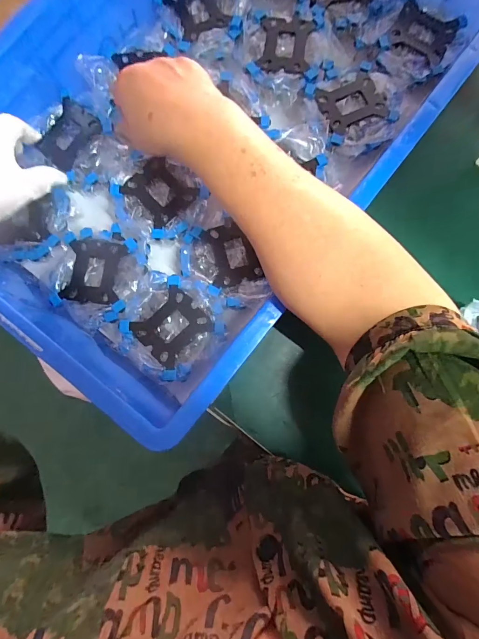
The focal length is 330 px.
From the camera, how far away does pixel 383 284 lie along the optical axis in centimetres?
23.4

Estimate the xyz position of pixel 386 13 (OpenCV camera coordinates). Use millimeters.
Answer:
(184, -384, 412)

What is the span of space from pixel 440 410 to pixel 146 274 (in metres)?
0.31

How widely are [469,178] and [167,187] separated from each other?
371mm

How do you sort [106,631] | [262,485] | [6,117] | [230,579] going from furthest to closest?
[6,117]
[262,485]
[230,579]
[106,631]

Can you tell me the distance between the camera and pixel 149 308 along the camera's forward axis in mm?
371

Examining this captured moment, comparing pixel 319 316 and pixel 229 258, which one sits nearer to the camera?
pixel 319 316

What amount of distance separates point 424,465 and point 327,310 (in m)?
0.12

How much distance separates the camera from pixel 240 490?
31.1 cm

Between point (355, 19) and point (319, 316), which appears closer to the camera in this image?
point (319, 316)

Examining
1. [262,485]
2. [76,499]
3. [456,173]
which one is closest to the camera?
[262,485]

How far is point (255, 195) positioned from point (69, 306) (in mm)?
260

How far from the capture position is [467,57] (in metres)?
0.32

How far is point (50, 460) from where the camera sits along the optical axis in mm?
1133

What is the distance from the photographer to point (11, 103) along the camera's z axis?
0.37m

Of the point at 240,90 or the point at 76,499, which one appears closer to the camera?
the point at 240,90

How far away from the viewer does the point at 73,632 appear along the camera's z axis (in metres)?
0.18

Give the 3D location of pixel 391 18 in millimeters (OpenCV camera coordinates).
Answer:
(190, -377, 410)

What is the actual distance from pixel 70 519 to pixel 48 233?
3.758 feet

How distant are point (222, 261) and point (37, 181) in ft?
0.69

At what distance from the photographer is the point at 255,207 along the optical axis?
0.25 metres

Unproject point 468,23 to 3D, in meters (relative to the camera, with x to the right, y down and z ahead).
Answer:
(0.283, -0.365, 0.405)

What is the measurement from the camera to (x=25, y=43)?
35.2 cm
